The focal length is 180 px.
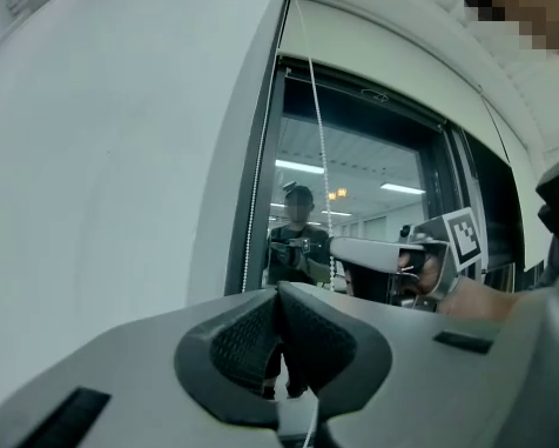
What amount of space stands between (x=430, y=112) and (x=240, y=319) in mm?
960

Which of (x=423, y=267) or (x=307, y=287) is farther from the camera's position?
(x=423, y=267)

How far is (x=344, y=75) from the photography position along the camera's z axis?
45.6 cm

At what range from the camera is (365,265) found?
0.589 feet

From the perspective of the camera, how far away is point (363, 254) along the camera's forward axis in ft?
0.594

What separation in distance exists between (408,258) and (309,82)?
581mm

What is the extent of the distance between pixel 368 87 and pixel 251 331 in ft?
2.442

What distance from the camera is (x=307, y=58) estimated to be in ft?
1.357

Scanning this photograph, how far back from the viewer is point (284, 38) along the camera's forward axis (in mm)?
398

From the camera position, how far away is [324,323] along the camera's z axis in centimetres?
7.2

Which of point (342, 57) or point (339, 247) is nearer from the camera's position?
point (339, 247)

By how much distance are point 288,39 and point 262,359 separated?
0.749 metres

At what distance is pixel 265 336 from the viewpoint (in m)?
0.096

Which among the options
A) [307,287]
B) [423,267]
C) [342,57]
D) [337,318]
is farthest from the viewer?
[342,57]

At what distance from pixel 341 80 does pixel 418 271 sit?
619mm

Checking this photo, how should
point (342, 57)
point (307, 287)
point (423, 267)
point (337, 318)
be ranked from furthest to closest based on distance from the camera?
point (342, 57)
point (423, 267)
point (307, 287)
point (337, 318)

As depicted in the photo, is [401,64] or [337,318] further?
[401,64]

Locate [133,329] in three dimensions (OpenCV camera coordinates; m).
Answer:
(-0.053, 0.041, 0.050)

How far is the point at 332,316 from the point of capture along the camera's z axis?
71 millimetres

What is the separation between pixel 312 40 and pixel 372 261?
71.2cm

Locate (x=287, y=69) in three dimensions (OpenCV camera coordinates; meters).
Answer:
(0.028, -0.498, 0.449)

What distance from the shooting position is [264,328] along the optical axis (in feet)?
0.312

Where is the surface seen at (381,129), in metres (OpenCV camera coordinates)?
(0.430, -0.382, 0.618)
